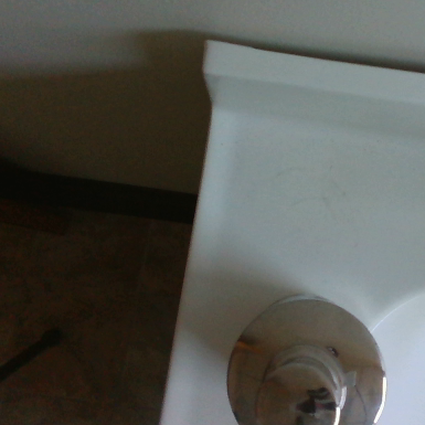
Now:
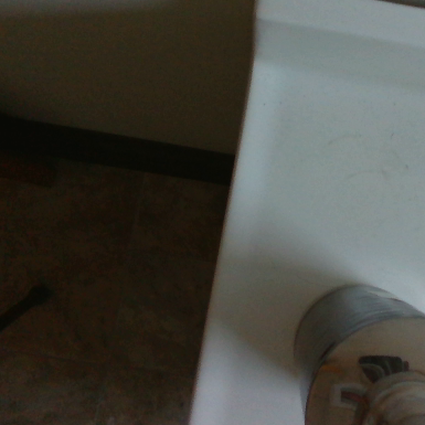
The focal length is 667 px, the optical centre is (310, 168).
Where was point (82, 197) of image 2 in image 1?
[92, 243]
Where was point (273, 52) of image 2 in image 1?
[226, 100]
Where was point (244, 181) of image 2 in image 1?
[206, 209]
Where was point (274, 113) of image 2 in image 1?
[230, 151]
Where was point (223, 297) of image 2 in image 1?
[189, 309]
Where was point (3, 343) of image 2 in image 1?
[18, 386]
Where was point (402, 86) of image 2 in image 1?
[338, 126]
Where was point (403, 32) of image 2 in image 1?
[325, 81]
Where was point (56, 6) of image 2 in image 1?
[53, 68]
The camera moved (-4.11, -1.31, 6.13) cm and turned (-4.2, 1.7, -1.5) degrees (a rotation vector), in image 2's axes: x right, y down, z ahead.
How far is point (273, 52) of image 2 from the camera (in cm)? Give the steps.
In image 1: (226, 100)
Lens distortion: small
With the camera's turn undone = (226, 100) rotated by (4.2, -1.7, 1.5) degrees = (207, 47)
Parallax in x = 207 − 273 = -66 px
Pixels from centre = 207 − 310 = -103 px
Depth = (focal length × move right − pixels from centre × move ahead) / parallax = (667 × (-4.11) − (-103) × 6.13) / (-66) = (-2741.37 − (-631.39)) / (-66) = -2109.98 / (-66) = 32.0 cm
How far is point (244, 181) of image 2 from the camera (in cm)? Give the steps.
In image 1: (206, 209)
Lens distortion: small
With the camera's turn undone = (206, 209) rotated by (4.2, -1.7, 1.5) degrees = (185, 157)
Parallax in x = 185 − 244 = -59 px
Pixels from centre = 185 − 310 = -125 px
Depth = (focal length × move right − pixels from centre × move ahead) / parallax = (667 × (-4.11) − (-125) × 6.13) / (-59) = (-2741.37 − (-766.25)) / (-59) = -1975.12 / (-59) = 33.5 cm
